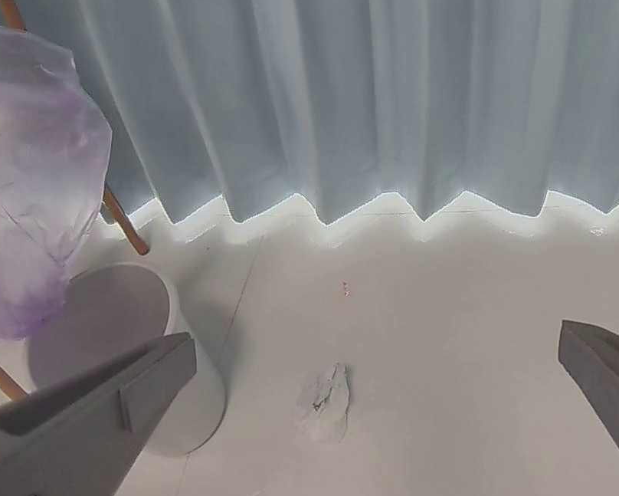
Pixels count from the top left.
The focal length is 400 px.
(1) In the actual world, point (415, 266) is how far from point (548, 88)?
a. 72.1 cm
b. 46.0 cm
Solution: b
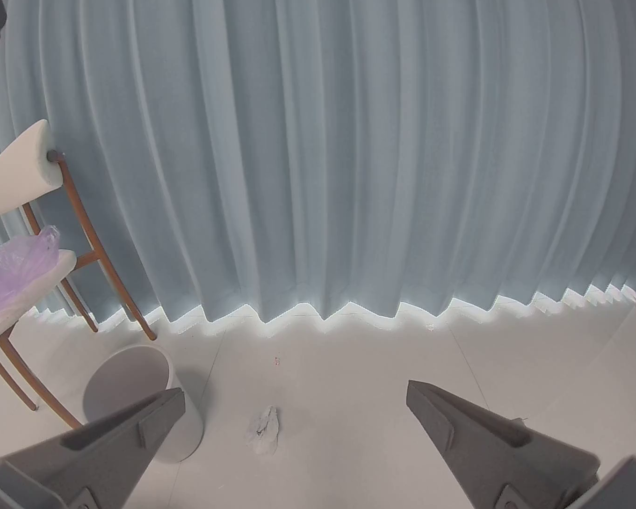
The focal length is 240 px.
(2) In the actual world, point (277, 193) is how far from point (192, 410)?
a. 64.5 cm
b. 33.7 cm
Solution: a
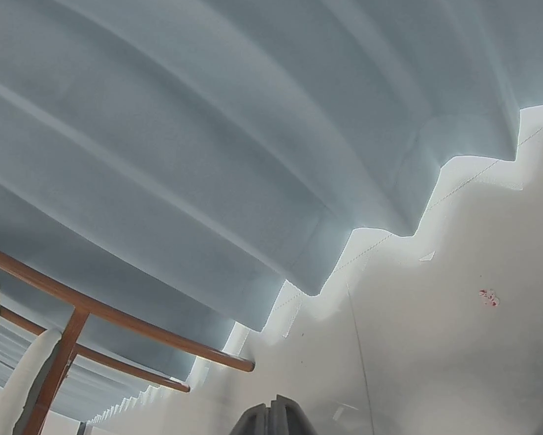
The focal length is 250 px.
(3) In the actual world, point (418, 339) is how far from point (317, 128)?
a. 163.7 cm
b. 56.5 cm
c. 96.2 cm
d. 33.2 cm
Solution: d
